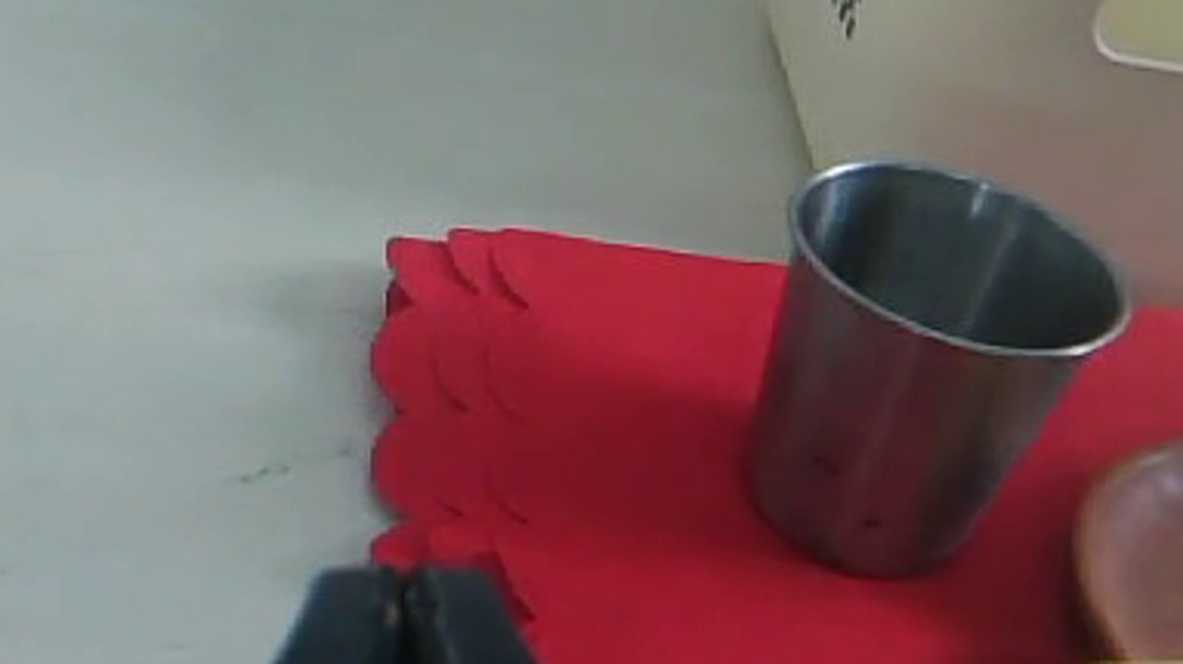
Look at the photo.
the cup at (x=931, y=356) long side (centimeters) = 9.7
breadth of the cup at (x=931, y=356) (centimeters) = 6.5
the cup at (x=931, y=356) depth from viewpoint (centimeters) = 31.7
